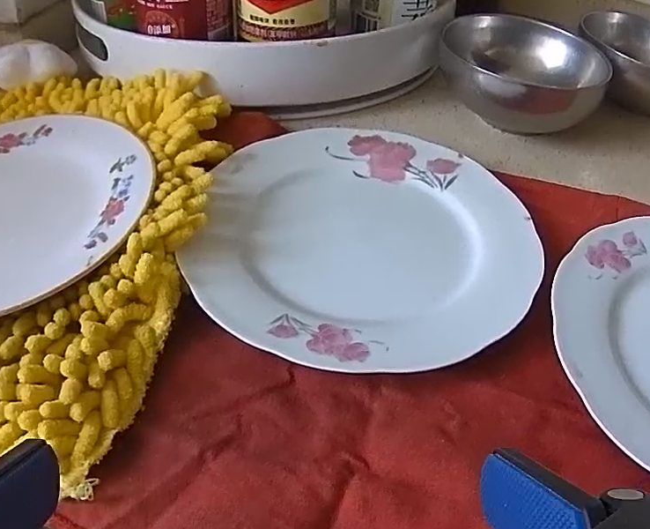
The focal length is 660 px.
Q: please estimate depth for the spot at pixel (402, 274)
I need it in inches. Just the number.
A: 11.5
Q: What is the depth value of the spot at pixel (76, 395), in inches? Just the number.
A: 8.7
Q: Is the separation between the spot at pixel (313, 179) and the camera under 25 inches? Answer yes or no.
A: Yes.
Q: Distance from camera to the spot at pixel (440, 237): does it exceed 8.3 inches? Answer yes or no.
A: Yes.
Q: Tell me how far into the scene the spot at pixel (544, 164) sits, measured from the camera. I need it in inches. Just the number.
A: 15.0
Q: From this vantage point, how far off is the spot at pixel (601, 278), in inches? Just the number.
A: 11.2
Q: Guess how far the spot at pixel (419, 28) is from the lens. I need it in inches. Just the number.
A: 15.6
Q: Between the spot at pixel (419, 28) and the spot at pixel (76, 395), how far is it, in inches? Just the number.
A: 11.9
